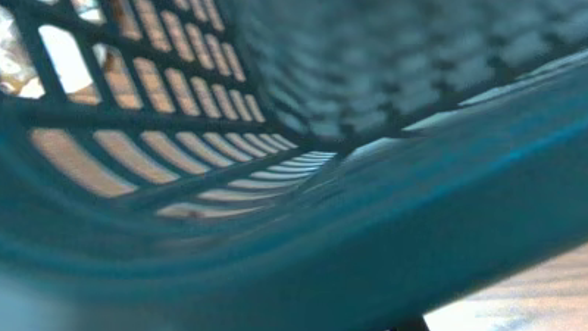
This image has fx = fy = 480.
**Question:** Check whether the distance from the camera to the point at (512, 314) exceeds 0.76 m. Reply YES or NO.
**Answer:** NO.

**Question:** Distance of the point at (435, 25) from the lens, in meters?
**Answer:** Roughly 0.303 m.

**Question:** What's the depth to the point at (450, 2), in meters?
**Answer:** Roughly 0.301 m.

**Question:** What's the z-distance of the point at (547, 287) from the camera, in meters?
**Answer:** Roughly 0.310 m.

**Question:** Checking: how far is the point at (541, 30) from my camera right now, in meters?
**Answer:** Roughly 0.291 m.

